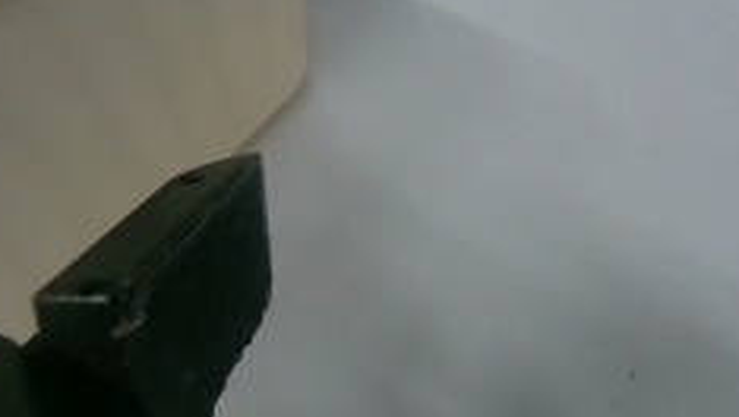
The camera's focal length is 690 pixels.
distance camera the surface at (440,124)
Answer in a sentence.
From where the picture was taken, the surface at (440,124) is about 21 centimeters away.

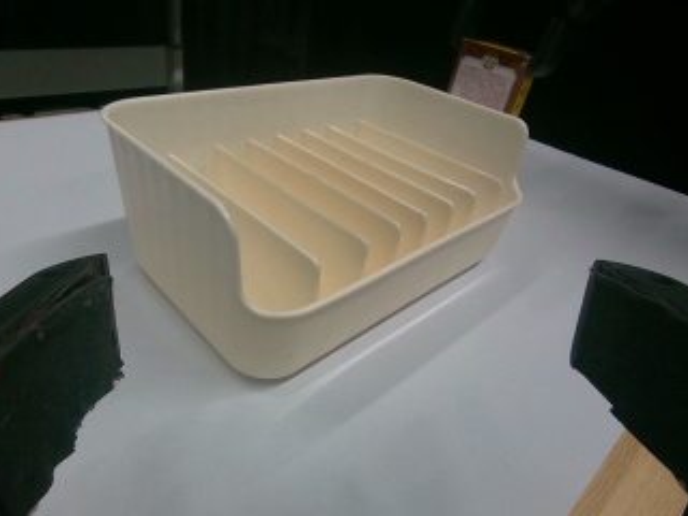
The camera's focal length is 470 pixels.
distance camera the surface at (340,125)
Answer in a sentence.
From where the picture was taken, the surface at (340,125) is about 35 centimeters away.

